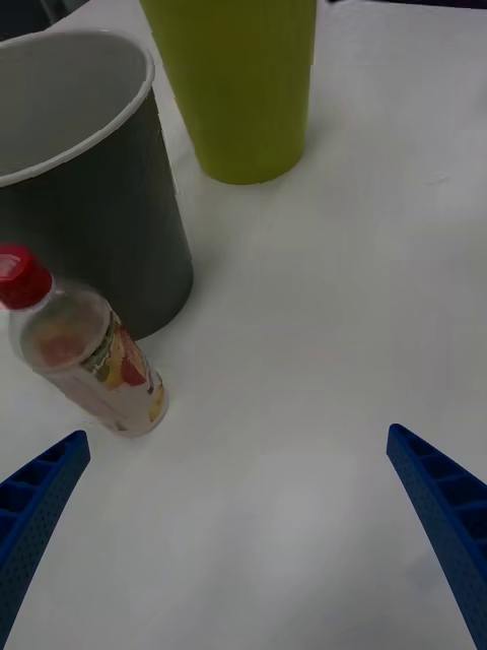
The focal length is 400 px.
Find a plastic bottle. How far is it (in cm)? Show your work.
Location: (83, 355)
Endpoints: (45, 377), (105, 300)
Apparent size = √((105 - 45)² + (377 - 300)²) = 98 px
Actual size ≈ 6.5 cm
Depth = focal length × actual size / apparent size = 400 × 6.5 / 98 = 26.5 cm
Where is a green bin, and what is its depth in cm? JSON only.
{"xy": [234, 81], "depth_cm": 42.0}
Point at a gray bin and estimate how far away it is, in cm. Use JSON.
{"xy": [85, 194], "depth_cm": 26.4}
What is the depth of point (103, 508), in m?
0.348
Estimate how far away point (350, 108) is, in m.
0.596
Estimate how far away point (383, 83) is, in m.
0.615
